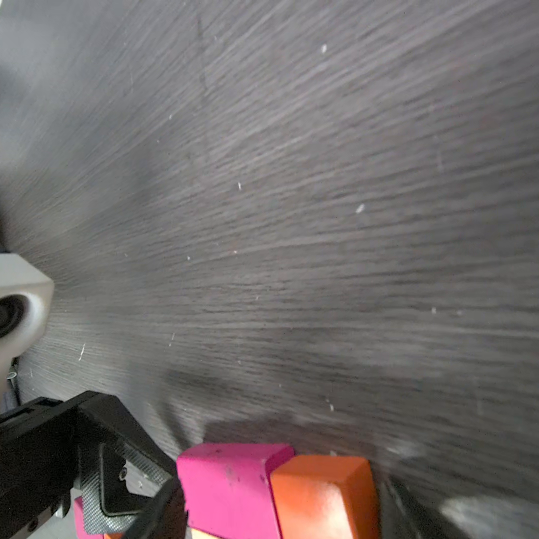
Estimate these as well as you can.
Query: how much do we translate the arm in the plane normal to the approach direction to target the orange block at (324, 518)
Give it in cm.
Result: right 0.9 centimeters, down 0.3 centimeters
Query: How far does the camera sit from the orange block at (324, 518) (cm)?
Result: 9.2 centimeters
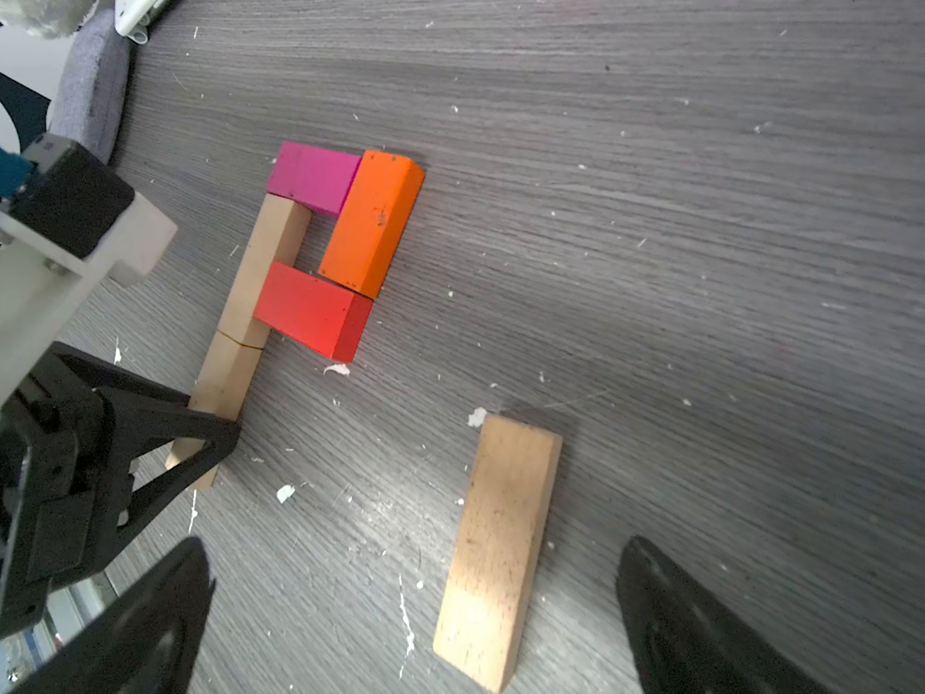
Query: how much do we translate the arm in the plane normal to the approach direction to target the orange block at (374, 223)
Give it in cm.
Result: left 2.3 centimeters, up 3.3 centimeters
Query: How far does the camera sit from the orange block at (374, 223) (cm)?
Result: 19.4 centimeters
